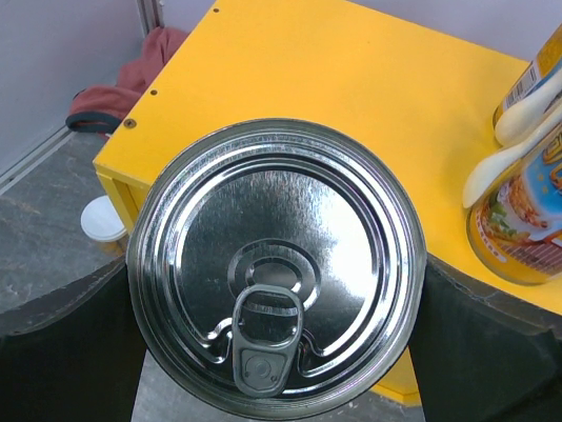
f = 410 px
Compared with the spot at pixel [443, 126], is the spot at pixel [239, 138] closer to the camera? Return JSON.
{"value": true}

Relative to the camera, is the spot at pixel [194, 416] farther off than the spot at pixel [430, 241]? Return JSON.
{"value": true}

From the camera's point of view, is the spot at pixel [125, 55] more than 20 inches away? Return JSON.
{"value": true}

how far away is the spot at pixel [483, 8] from the camera in this shot
(Unit: inches) Return JSON.
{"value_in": 16.9}

Let me know the depth of the spot at pixel [456, 27]. (Unit: inches) Return JSON.
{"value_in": 18.2}

